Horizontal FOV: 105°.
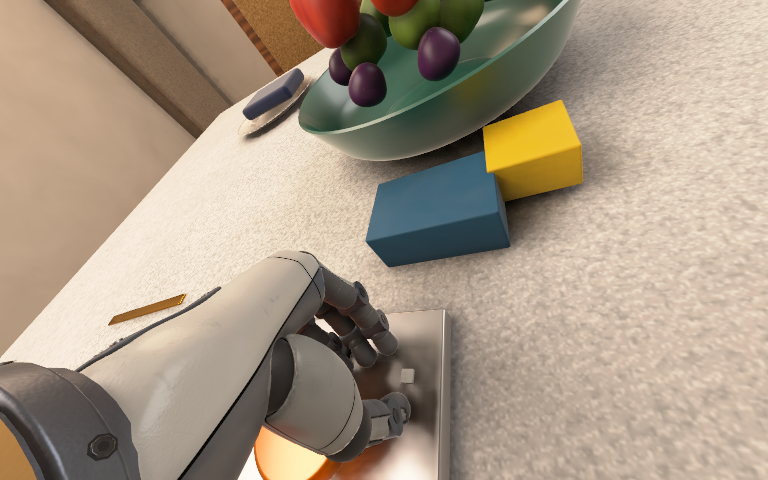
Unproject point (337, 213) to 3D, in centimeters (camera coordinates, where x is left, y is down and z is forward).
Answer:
(5.7, -3.3, 36.6)

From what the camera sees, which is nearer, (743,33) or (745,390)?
(745,390)

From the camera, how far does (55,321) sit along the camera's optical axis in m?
0.665

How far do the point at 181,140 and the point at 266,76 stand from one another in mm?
915

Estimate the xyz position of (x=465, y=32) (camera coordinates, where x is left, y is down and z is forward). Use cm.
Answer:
(-7.5, -19.1, 27.2)

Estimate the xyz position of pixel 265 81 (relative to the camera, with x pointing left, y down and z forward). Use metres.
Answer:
(1.071, -1.433, 2.675)

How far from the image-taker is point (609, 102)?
0.851 ft

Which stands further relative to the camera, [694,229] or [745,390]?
[694,229]

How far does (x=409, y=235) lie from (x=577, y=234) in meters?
0.115

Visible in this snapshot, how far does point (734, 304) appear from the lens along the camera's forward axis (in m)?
0.143

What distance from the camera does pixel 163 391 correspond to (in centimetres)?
6.1

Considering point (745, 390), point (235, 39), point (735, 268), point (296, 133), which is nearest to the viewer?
point (745, 390)

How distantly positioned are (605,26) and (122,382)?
483 mm

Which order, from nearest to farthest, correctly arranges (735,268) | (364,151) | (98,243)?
1. (735,268)
2. (364,151)
3. (98,243)

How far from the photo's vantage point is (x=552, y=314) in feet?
0.590

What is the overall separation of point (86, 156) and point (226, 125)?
158.4cm

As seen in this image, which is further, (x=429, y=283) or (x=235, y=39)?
(x=235, y=39)

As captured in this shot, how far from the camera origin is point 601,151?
23.3 centimetres

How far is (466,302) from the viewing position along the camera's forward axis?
8.33 inches

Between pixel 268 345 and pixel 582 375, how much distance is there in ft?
0.523

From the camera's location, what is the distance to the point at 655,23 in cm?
29.2

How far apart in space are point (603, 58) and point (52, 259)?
8.428 ft

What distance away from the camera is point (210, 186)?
713mm
